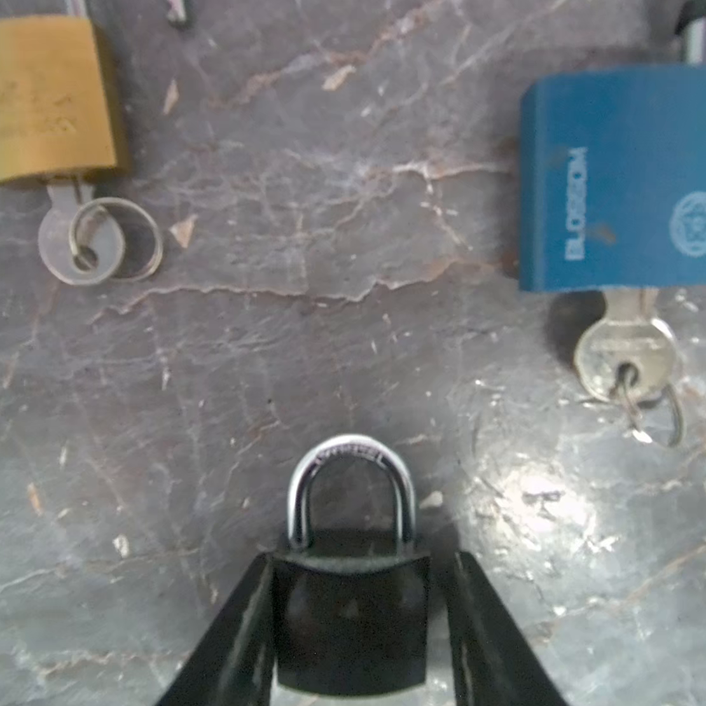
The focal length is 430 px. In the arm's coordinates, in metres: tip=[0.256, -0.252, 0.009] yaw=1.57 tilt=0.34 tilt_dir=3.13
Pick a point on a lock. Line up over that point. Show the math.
Lock: at (352, 622)
Where the gripper would land: (355, 583)
Gap right in the picture ~ -0.001 m
Gap up in the picture ~ 0.001 m
Picture right, in the arm's axes = (cos(yaw), sin(yaw)) = (cos(1.57), sin(1.57)) = (0.001, 1.000)
Picture up, in the arm's axes = (-sin(yaw), cos(yaw)) = (-1.000, 0.001)
Move = gap right * picture right + gap up * picture up = -0.001 * (0.001, 1.000) + 0.001 * (-1.000, 0.001) = (-0.001, -0.001) m
New position = tip + move = (0.256, -0.252) + (-0.001, -0.001) = (0.255, -0.253) m
Length of the move = sqrt((-0.001)**2 + (-0.001)**2) = 0.001 m
Lined up already (within 0.02 m)? 0.001 < 0.02, so yes
